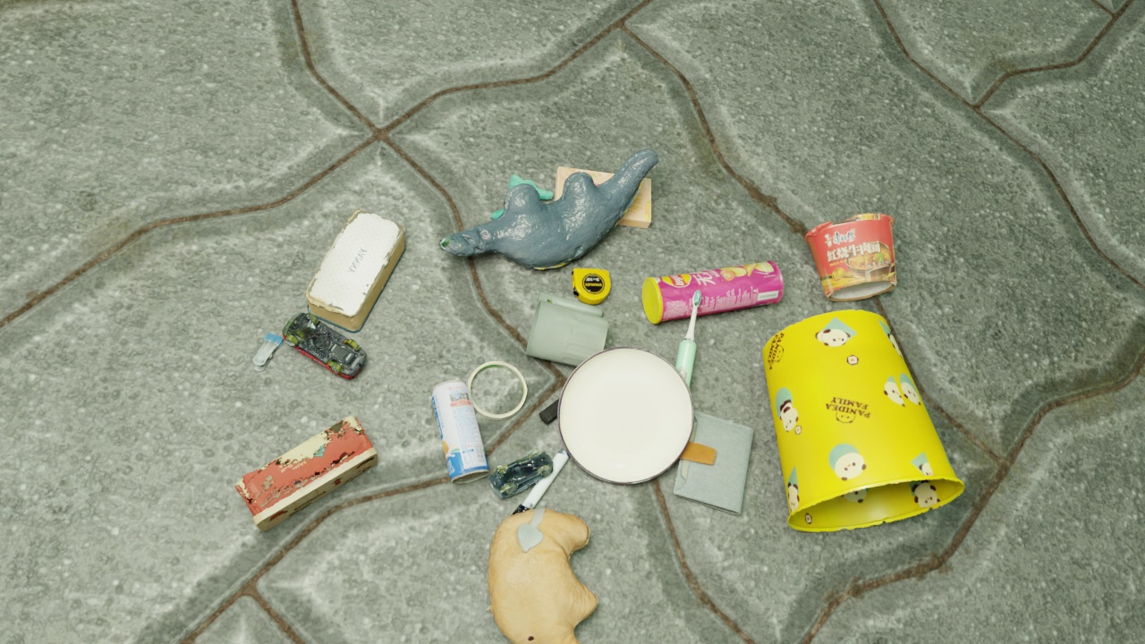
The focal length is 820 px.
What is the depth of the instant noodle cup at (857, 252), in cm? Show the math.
Opposite edges: (806, 240), (893, 240)
True span ≈ 14.0 cm
Span in pixels = 893 − 806 = 87 px
Depth = focal length × true span ÷ span in pixels = 820 × 14.0 ÷ 87 = 132.0 cm
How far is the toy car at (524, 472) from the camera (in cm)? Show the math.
Opposite edges: (491, 486), (552, 461)
True span ≈ 9.0 cm
Span in pixels = √((552 − 491)² + (486 − 461)²) = 66 px
Depth = focal length × true span ÷ span in pixels = 820 × 9.0 ÷ 66 = 111.8 cm
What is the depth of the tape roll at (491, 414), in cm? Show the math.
Opposite edges: (467, 390), (528, 390)
True span ≈ 8.8 cm
Span in pixels = 528 − 467 = 61 px
Depth = focal length × true span ÷ span in pixels = 820 × 8.8 ÷ 61 = 118.3 cm
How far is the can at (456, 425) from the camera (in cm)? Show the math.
Opposite edges: (446, 381), (471, 480)
True span ≈ 13.9 cm
Span in pixels = √((471 − 446)² + (480 − 381)²) = 102 px
Depth = focal length × true span ÷ span in pixels = 820 × 13.9 ÷ 102 = 111.7 cm
